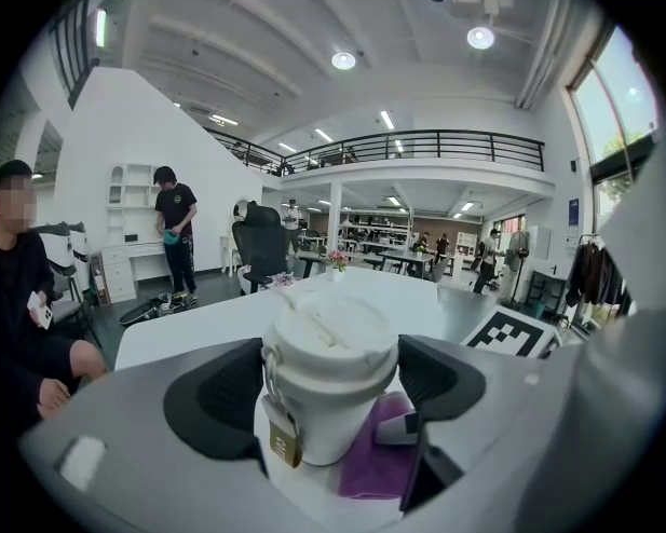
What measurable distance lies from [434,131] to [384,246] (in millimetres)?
3207

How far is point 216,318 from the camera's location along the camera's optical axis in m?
0.378

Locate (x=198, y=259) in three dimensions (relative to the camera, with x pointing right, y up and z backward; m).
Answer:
(-2.569, 0.117, -2.582)

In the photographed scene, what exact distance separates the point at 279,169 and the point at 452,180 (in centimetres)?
576.9

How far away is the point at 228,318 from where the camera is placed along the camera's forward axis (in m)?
0.392

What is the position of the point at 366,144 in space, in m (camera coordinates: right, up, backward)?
(0.950, 3.463, -3.883)

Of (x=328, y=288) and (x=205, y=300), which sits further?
(x=205, y=300)

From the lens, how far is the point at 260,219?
125.4cm

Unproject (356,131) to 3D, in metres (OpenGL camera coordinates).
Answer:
(1.026, 5.824, -5.712)

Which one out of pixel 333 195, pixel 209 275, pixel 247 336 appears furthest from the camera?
pixel 333 195

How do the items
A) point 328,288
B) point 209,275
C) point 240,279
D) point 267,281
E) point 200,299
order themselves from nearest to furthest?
point 328,288 → point 267,281 → point 240,279 → point 200,299 → point 209,275

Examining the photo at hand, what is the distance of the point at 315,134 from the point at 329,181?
399.4cm

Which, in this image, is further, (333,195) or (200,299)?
(333,195)

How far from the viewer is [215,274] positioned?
2860mm

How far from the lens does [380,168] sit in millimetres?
3566

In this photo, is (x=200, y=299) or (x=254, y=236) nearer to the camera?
(x=254, y=236)

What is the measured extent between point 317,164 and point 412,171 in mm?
3256

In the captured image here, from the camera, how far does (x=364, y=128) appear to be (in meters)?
5.522

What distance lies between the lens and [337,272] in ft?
2.506

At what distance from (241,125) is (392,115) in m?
6.660

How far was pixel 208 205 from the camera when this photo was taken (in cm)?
254.7

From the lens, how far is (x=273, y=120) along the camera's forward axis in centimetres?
522.9

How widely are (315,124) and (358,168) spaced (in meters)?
3.947
